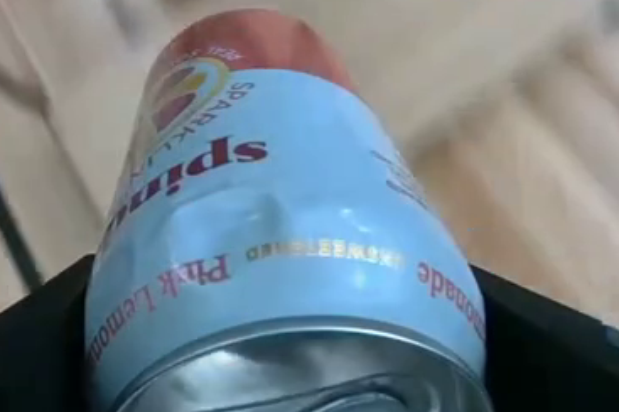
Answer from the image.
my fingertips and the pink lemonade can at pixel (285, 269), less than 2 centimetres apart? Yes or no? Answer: no
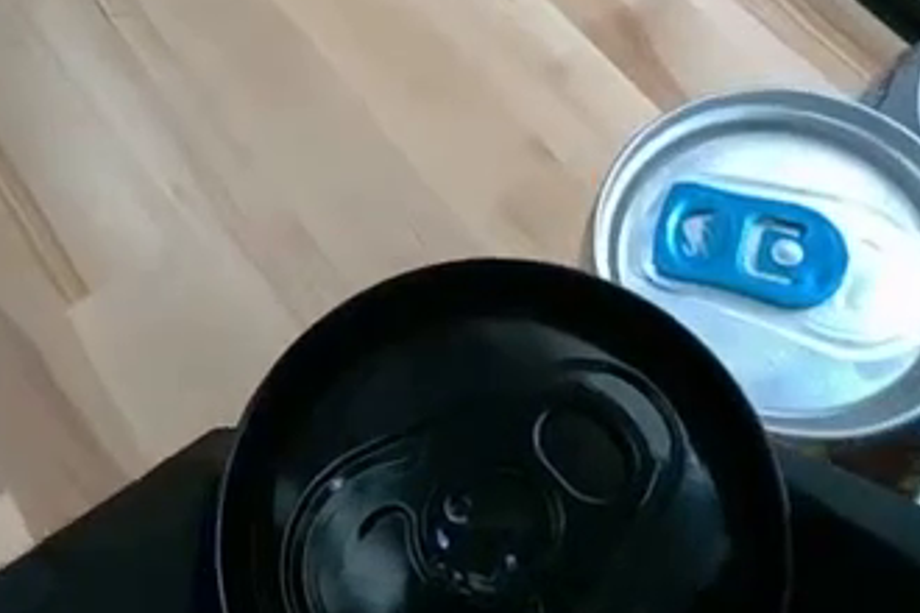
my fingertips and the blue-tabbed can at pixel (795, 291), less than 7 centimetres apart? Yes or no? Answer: yes
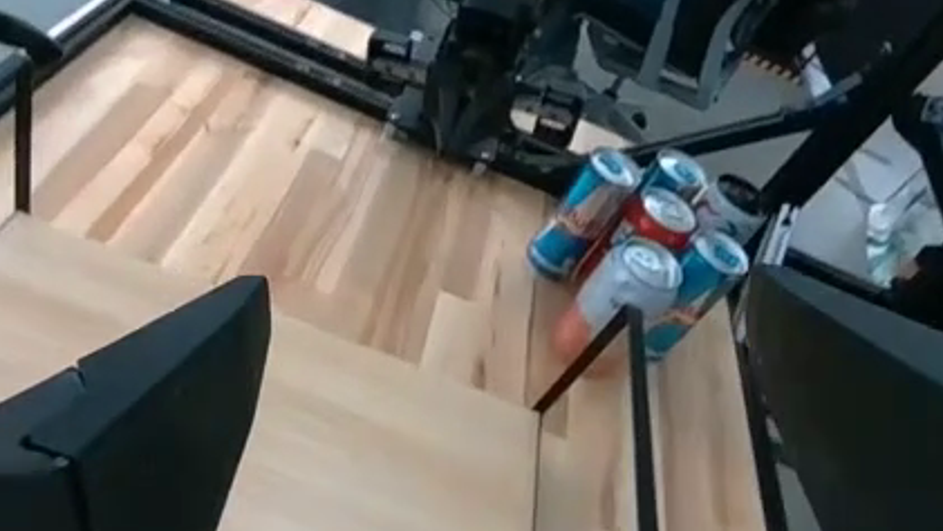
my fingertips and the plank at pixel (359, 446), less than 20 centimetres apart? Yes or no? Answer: no
